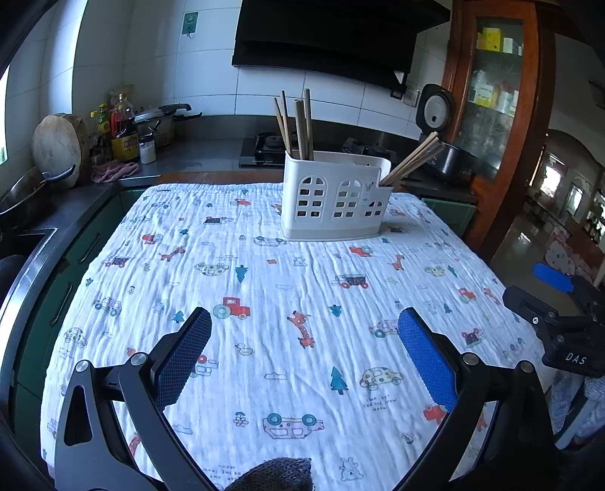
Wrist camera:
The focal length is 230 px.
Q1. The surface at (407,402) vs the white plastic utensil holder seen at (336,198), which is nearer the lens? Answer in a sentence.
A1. Of the surface at (407,402) and the white plastic utensil holder seen at (336,198), nearest the camera position is the surface at (407,402).

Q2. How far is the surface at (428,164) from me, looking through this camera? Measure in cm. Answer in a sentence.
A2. As far as I can tell, the surface at (428,164) is 100.1 cm from the camera.

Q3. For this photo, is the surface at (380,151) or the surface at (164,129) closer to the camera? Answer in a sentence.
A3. The nearer to the camera, of the surface at (380,151) and the surface at (164,129), is the surface at (164,129).

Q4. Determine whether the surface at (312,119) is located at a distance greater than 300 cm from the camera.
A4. No.

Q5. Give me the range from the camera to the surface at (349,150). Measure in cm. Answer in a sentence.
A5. The range from the camera to the surface at (349,150) is 104.1 cm.

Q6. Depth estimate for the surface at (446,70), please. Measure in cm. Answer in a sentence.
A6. The estimated depth of the surface at (446,70) from the camera is 94.2 cm.

